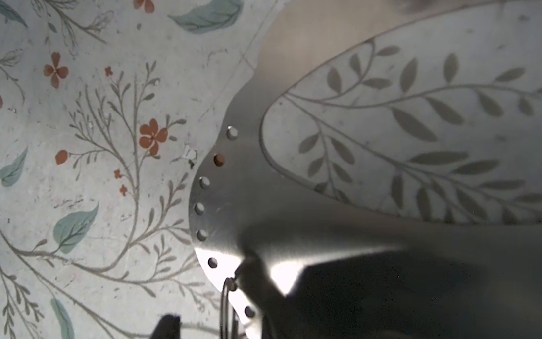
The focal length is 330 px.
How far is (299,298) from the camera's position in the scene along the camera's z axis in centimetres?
11.3

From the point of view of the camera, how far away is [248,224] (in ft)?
0.38

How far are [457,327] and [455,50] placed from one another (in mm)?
70

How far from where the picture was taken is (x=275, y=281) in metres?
0.12

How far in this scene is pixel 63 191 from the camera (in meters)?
0.14

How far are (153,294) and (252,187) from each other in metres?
0.06

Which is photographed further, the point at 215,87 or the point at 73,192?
the point at 73,192

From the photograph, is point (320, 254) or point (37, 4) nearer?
point (320, 254)

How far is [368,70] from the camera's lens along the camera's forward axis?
0.10 metres

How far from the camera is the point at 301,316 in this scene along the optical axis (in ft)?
0.37

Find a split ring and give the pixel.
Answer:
[228,316]

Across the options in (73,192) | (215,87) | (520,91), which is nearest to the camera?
(520,91)

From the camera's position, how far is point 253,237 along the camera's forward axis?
0.12 m

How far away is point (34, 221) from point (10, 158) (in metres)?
0.03

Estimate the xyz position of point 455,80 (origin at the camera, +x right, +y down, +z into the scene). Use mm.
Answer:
(47, -22, 95)

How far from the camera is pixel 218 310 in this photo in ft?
0.40

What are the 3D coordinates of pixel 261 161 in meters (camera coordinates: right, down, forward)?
(-0.004, -0.003, 0.111)
